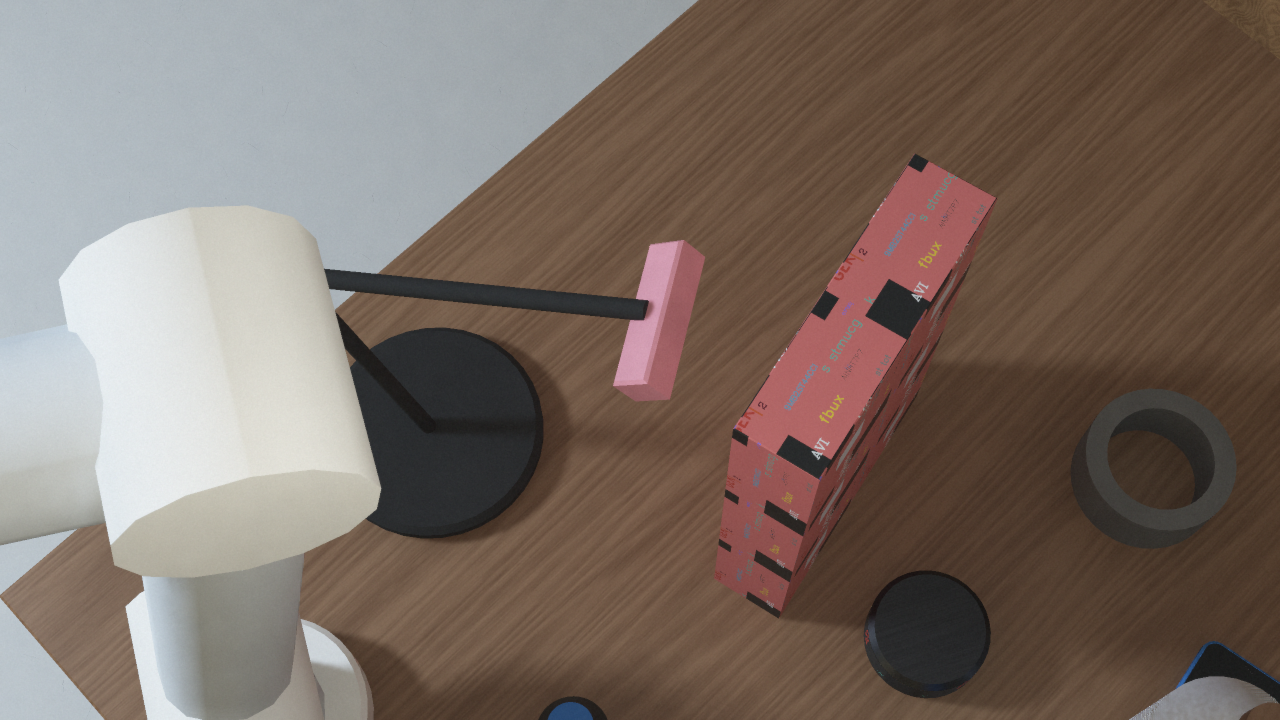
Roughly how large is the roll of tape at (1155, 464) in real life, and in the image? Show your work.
Physical size: about 11.6 cm
Endpoints: (1094, 525), (1209, 411)
Size in the image = sqrt((1209 - 1094)^2 + (525 - 411)^2) = 162 px
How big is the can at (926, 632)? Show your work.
Physical size: about 8.8 cm
Endpoints: (882, 678), (970, 589)
Size in the image = sqrt((970 - 882)^2 + (678 - 589)^2) = 125 px
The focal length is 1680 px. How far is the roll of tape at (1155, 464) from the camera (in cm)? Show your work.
Depth = focal length * physical size / size in the image = 1680 * 11.6 / 162 = 120.3 cm
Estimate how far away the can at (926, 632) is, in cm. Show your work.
Depth = focal length * physical size / size in the image = 1680 * 8.8 / 125 = 118.3 cm
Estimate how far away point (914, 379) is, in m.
1.143
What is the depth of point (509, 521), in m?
1.230
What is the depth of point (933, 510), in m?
1.231
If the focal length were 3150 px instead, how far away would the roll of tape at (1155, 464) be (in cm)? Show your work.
Depth = focal length * physical size / size in the image = 3150 * 11.6 / 162 = 225.6 cm
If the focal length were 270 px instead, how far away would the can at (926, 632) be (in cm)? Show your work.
Depth = focal length * physical size / size in the image = 270 * 8.8 / 125 = 19.0 cm
